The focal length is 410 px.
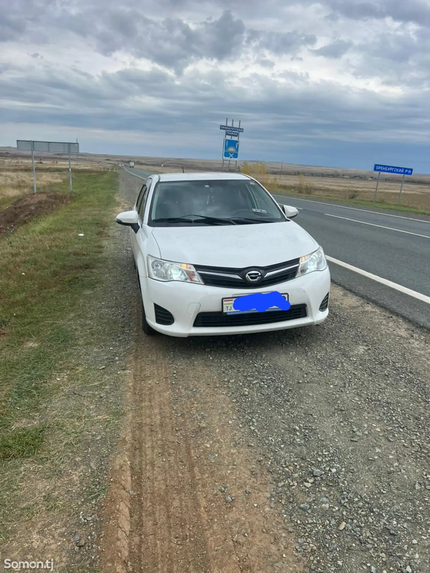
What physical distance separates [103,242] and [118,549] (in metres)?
8.23

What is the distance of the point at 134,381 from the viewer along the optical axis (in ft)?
11.4

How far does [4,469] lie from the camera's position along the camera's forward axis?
2432 mm

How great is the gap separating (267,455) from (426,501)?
2.95ft

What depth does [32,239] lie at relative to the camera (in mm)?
9969

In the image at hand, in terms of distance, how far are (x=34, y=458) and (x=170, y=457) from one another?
83 cm

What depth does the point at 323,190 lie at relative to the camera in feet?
153

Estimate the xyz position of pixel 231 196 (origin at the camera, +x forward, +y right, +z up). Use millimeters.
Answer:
(5383, 213, 1173)

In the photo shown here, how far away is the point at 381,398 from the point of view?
3.18 metres

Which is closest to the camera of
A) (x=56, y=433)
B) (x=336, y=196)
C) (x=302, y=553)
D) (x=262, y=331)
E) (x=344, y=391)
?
(x=302, y=553)

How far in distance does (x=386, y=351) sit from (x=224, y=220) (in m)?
2.26

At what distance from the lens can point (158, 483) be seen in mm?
2385

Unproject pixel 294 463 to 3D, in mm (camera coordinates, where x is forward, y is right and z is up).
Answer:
(2518, 484, -1081)

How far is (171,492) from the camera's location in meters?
2.31

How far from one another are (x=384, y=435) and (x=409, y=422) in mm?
262

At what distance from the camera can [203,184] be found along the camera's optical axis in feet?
18.0

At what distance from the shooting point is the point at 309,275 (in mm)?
3994

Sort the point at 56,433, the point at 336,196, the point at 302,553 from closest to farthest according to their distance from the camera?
1. the point at 302,553
2. the point at 56,433
3. the point at 336,196

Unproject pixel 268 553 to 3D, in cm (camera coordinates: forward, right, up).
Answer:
(196, 26, -127)

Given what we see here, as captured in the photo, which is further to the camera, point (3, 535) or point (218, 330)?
point (218, 330)

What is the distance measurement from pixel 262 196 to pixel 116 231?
6.48 m

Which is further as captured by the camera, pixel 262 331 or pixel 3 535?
pixel 262 331

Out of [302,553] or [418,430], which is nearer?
[302,553]
